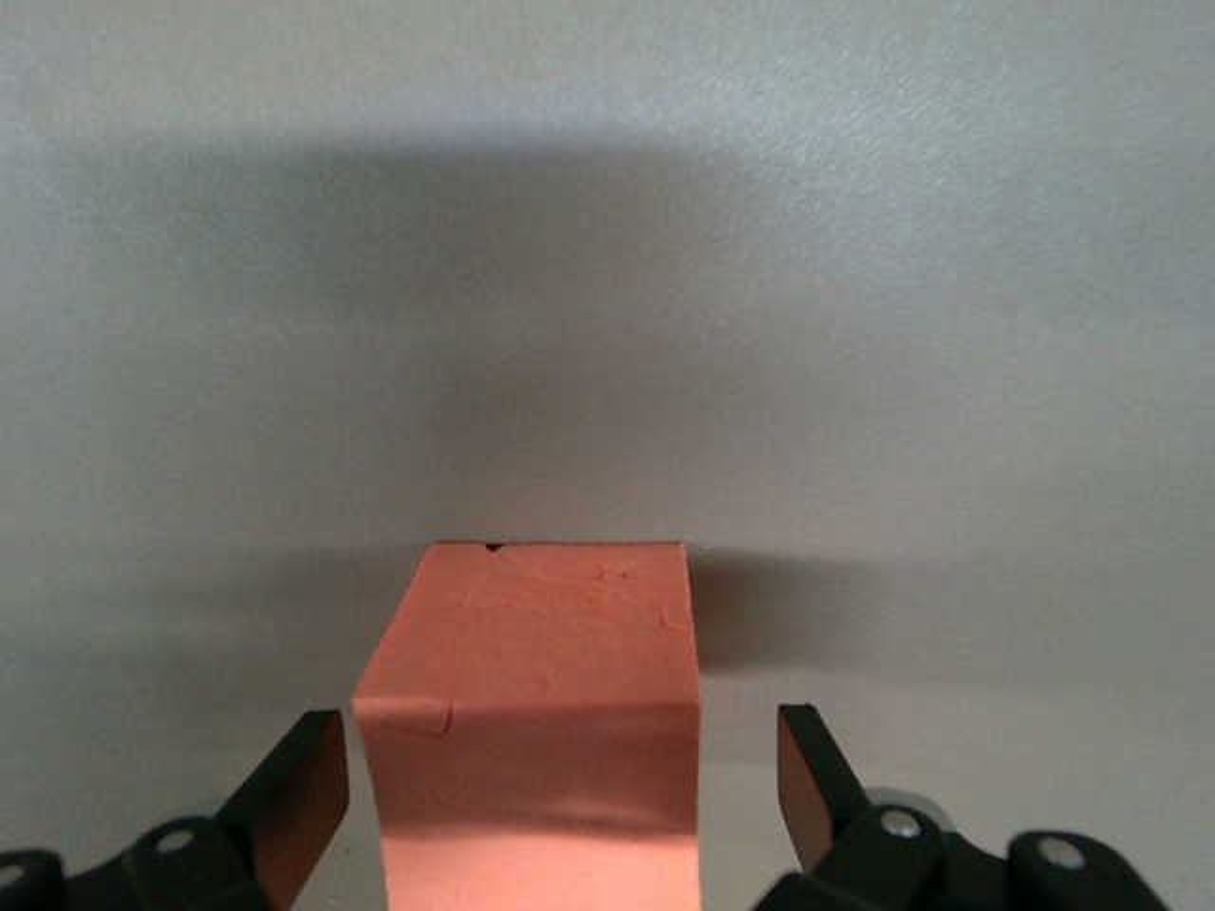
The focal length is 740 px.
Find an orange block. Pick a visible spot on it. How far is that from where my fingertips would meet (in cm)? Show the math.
Where the fingertips would meet: pixel (563, 725), depth ≈ 16.4 cm
Orange block: pixel (528, 693), depth ≈ 12.7 cm
Forward = object depth - fingertip depth = 12.7 - 16.4 = -3.7 cm
Right of the fingertips ≈ -0.4 cm
Down from the fingertips ≈ -1.9 cm
Distance = √(forward² + right² + down²) = √((-3.7)² + (-0.4)² + (-1.9)²) = 4.2 cm
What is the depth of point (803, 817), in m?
0.130
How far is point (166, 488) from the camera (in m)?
0.177
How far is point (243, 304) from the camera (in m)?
0.161
